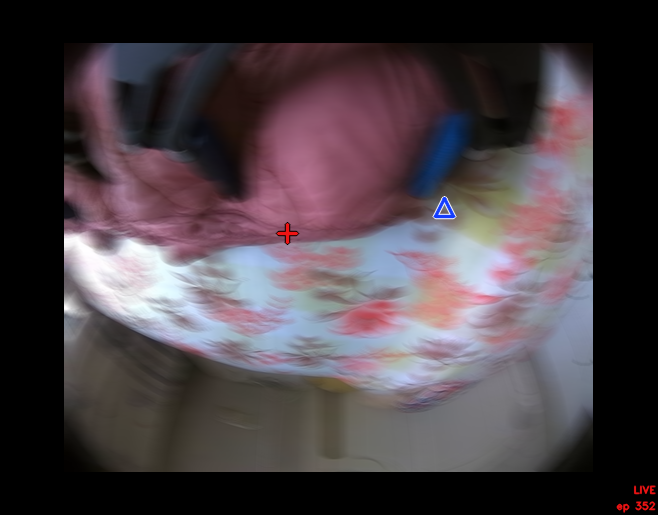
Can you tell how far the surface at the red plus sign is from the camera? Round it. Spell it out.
Thirteen centimetres
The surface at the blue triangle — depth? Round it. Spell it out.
Fourteen centimetres
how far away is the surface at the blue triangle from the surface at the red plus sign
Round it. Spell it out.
Twelve centimetres
